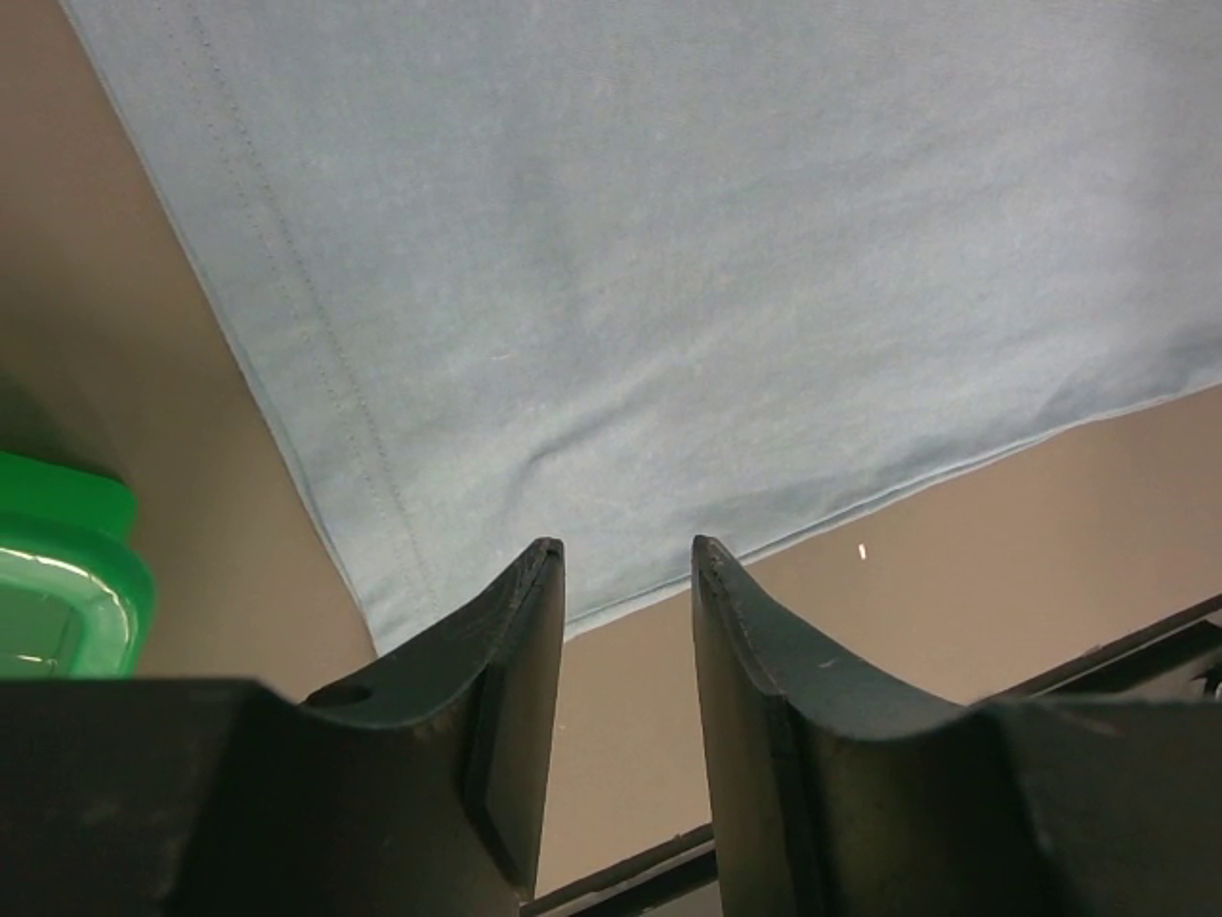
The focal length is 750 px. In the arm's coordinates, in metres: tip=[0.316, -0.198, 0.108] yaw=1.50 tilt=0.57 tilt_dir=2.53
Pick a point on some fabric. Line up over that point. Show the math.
Fabric: at (621, 277)
Going straight down, the gripper lands at: (536, 416)
Error right in the picture ≈ 0.027 m
Error up in the picture ≈ 0.041 m
Picture right, in the arm's axes = (cos(yaw), sin(yaw)) = (cos(1.50), sin(1.50)) = (0.071, 0.997)
Picture up, in the arm's axes = (-sin(yaw), cos(yaw)) = (-0.997, 0.071)
Move = error right · picture right + error up · picture up = 0.027 · (0.071, 0.997) + 0.041 · (-0.997, 0.071) = (-0.039, 0.030) m
New position = tip + move = (0.316, -0.198) + (-0.039, 0.030) = (0.277, -0.168) m
Length of the move = √((-0.039)² + 0.030²) = 0.049 m
Lined up to begin with (within 0.02 m)? 0.049 ≥ 0.02, so no
